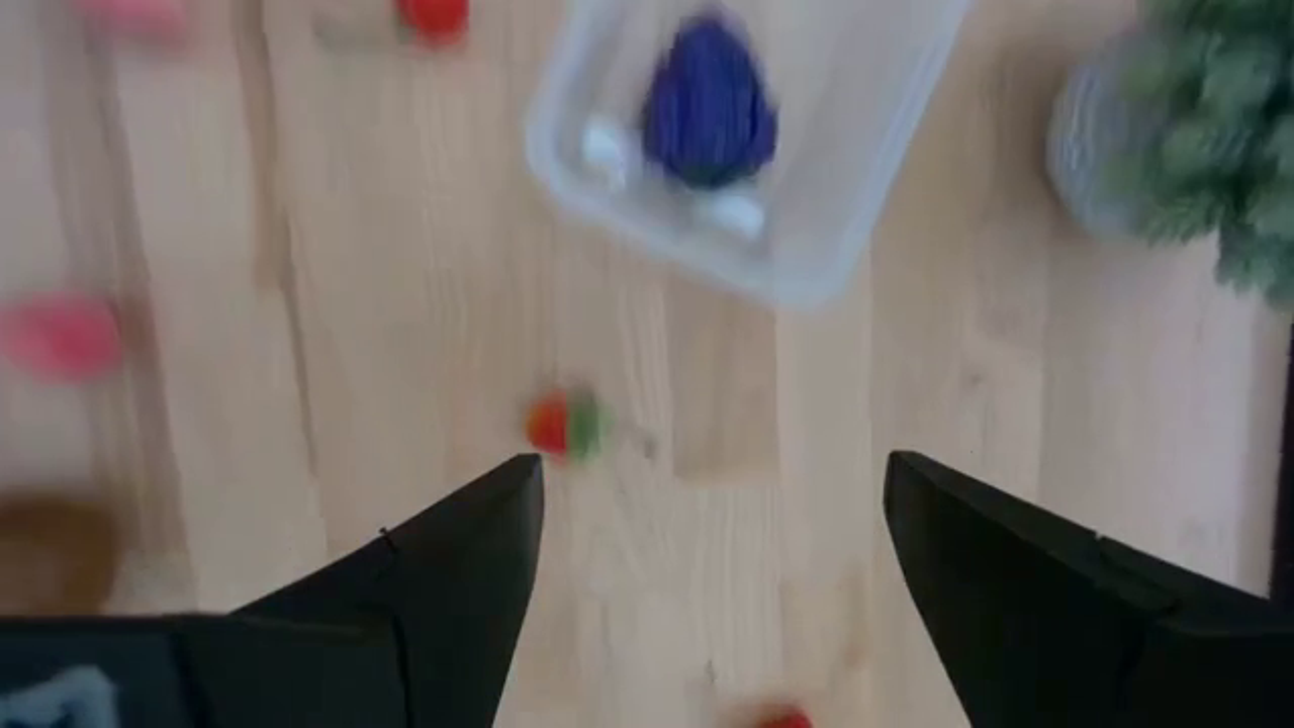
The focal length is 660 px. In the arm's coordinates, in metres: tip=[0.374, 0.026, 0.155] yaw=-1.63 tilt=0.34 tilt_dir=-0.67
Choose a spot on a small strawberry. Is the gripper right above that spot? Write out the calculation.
Small strawberry: pixel (563, 427)
Going straight down, the gripper lands at: (597, 381)
Gap right in the image ≈ -0.015 m
Gap up in the image ≈ -0.017 m
Image right, in the arm's axes = (cos(yaw), sin(yaw)) = (cos(-1.63), sin(-1.63)) = (-0.059, -0.998)
Image up, in the arm's axes = (-sin(yaw), cos(yaw)) = (0.998, -0.059)
Move = gap right × image right + gap up × image up = -0.015 × (-0.059, -0.998) + (-0.017) × (0.998, -0.059) = (-0.016, 0.016) m
Goal = tip + move = (0.374, 0.026) + (-0.016, 0.016) = (0.358, 0.042) m
Length of the move = √((-0.016)² + 0.016²) = 0.023 m
Lined up (within 0.02 m)? 0.023 ≥ 0.02, so no
